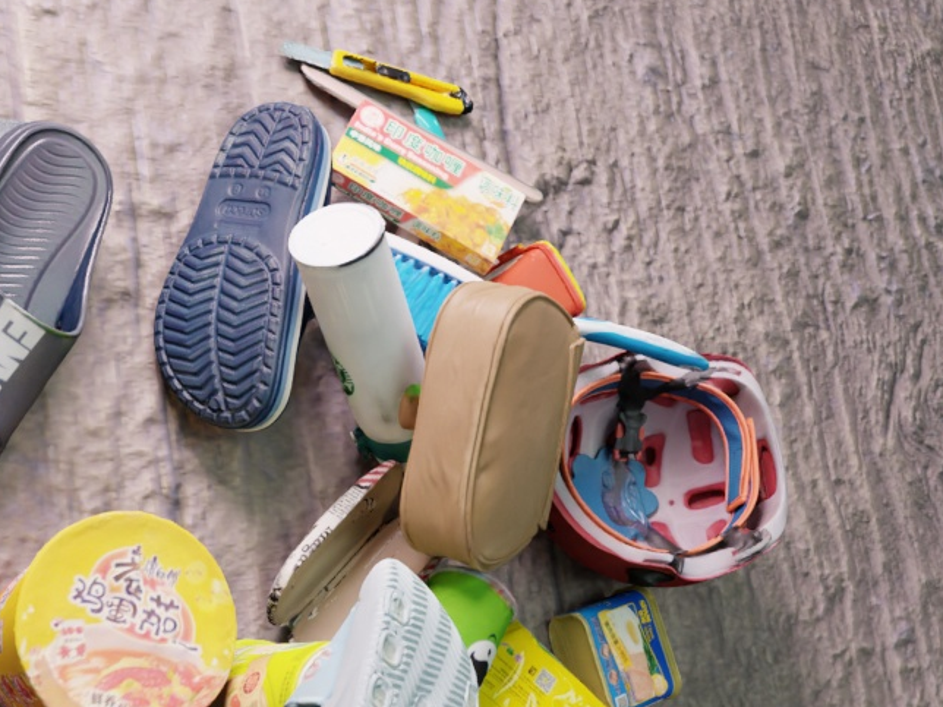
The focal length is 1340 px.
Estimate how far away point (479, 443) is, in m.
0.93
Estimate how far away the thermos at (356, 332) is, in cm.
98.6
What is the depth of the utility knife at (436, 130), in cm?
119.0
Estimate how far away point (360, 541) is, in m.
0.95
